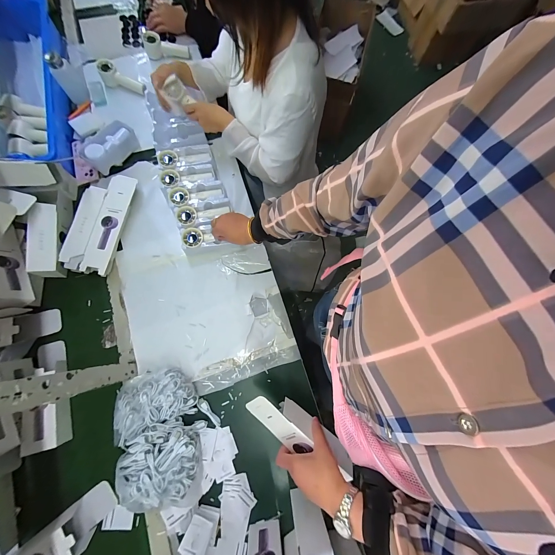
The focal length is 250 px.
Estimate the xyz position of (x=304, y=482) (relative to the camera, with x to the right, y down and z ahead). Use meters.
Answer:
(0.044, 0.339, 0.405)

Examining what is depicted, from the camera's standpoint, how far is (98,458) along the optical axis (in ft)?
2.056

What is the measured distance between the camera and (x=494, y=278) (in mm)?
148

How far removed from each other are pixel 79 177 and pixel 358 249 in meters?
0.855

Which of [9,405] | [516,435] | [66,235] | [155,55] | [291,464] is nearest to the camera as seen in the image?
[516,435]

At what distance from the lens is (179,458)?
1.748 ft

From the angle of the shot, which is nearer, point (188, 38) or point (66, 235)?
point (66, 235)

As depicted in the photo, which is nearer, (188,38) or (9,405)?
(9,405)

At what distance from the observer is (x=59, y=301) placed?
67.1 centimetres

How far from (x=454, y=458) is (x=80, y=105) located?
4.005 feet

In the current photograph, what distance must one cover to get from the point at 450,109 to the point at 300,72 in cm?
50.3

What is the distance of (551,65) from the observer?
0.403ft

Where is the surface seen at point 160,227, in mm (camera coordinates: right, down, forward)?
(-355, -152, 742)

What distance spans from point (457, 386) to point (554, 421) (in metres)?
0.045

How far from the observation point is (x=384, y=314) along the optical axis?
201 millimetres

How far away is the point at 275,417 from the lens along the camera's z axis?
47.1cm

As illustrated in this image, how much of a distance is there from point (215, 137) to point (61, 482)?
1.010 metres

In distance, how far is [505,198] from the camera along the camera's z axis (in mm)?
139

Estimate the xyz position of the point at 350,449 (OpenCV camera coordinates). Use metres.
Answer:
(0.125, 0.296, 0.421)

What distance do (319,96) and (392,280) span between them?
2.041ft

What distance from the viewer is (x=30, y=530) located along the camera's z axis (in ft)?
1.797

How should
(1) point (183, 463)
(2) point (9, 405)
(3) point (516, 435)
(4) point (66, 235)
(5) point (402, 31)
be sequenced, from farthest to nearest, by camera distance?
(5) point (402, 31)
(4) point (66, 235)
(1) point (183, 463)
(2) point (9, 405)
(3) point (516, 435)

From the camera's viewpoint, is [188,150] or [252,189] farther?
[252,189]
